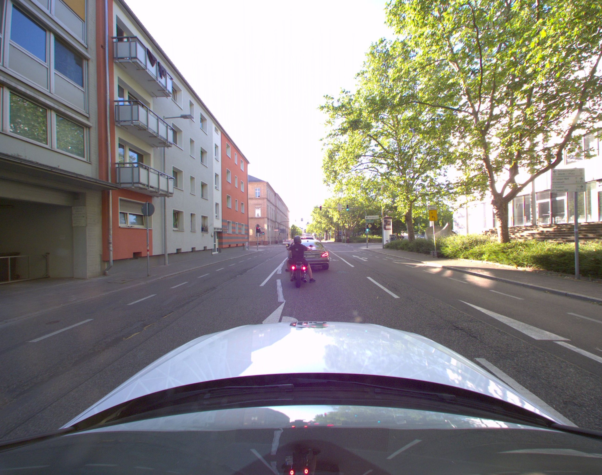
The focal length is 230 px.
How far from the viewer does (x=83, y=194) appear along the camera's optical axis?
886cm

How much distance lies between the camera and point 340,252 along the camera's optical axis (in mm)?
22072

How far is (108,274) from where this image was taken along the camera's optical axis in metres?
9.61

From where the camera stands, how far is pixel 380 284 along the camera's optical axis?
280 inches

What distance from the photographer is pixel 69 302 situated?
6083 mm

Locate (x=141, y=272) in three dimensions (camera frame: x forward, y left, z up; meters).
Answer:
(10.61, 7.71, -1.69)

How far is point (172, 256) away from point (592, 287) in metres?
18.3

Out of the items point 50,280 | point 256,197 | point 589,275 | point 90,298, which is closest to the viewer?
point 90,298

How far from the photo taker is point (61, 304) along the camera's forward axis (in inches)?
229

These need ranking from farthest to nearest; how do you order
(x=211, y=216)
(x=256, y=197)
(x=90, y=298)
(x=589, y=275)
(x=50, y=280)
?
(x=256, y=197) → (x=211, y=216) → (x=50, y=280) → (x=589, y=275) → (x=90, y=298)

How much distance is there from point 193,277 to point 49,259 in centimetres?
556

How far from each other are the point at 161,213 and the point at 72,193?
4304mm

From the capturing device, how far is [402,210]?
21.5 metres

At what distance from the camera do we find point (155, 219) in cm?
1255

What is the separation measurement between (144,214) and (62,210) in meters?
3.26

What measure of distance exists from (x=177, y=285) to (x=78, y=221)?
5139mm

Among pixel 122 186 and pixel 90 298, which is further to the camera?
pixel 122 186

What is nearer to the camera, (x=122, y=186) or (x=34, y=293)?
(x=34, y=293)

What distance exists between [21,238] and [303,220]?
44534 millimetres

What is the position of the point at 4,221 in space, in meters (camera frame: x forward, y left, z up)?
(9.10, 12.14, 0.58)

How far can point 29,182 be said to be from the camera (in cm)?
713

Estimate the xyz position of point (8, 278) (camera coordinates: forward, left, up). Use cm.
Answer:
(859, 1132, -161)

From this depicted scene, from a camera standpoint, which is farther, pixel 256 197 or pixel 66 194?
pixel 256 197
